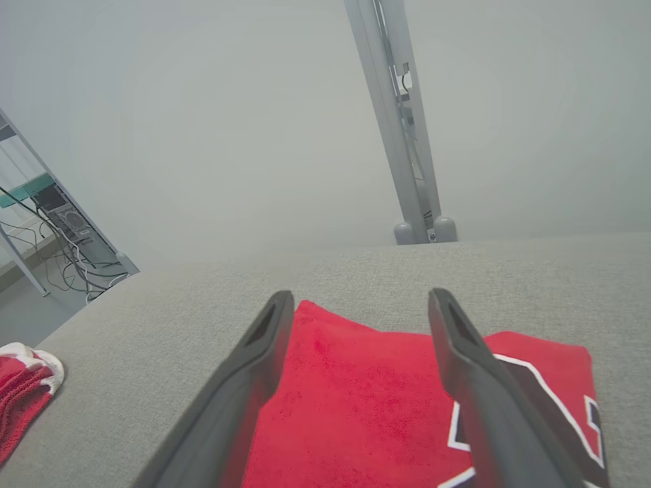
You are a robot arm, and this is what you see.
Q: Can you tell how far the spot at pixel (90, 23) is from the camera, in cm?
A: 66.1 cm.
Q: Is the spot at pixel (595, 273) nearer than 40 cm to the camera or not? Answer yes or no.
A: Yes.
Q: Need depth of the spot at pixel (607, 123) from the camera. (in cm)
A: 41.5 cm.
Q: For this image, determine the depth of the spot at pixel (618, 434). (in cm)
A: 13.5 cm.
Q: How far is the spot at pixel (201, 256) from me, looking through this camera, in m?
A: 0.961 m.
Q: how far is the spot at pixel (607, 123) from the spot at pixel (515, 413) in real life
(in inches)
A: 20.7 in.
